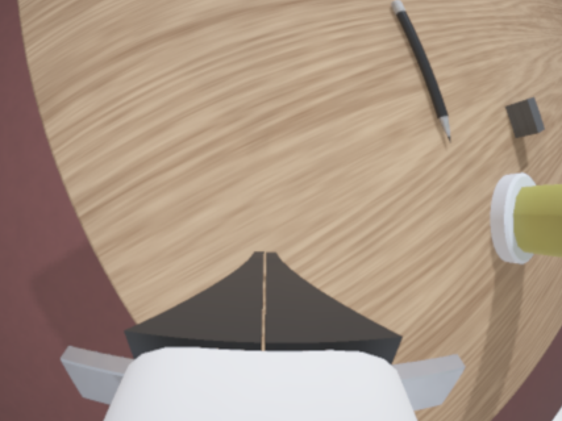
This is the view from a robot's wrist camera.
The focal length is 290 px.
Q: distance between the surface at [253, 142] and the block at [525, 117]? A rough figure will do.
28 centimeters.

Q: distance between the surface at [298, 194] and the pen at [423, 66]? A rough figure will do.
15 centimeters.

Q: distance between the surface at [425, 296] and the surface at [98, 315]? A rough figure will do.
107 centimeters.

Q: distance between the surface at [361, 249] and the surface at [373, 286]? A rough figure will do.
3 centimeters.

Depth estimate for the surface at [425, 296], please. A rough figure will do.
20 centimeters.

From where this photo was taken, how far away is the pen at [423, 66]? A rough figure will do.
20 centimeters.

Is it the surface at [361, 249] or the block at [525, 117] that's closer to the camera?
The surface at [361, 249].

